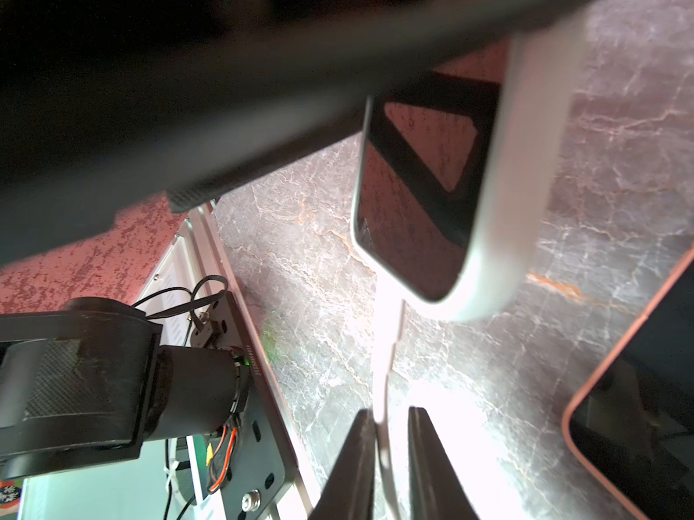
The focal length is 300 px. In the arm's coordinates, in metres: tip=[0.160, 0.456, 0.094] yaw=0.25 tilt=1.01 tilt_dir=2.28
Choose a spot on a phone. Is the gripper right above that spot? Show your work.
Phone: at (689, 417)
Where the gripper would land: (476, 414)
Gap right in the picture ≈ 0.082 m
Gap up in the picture ≈ 0.003 m
Picture right, in the arm's axes = (cos(yaw), sin(yaw)) = (cos(0.25), sin(0.25)) = (0.969, 0.247)
Picture up, in the arm's axes = (-sin(yaw), cos(yaw)) = (-0.247, 0.969)
Move = gap right × picture right + gap up × picture up = 0.082 × (0.969, 0.247) + 0.003 × (-0.247, 0.969) = (0.079, 0.023) m
Goal = tip + move = (0.160, 0.456) + (0.079, 0.023) = (0.239, 0.479) m
Distance to move = √(0.079² + 0.023²) = 0.082 m
Lined up (within 0.02 m)? 0.082 ≥ 0.02, so no
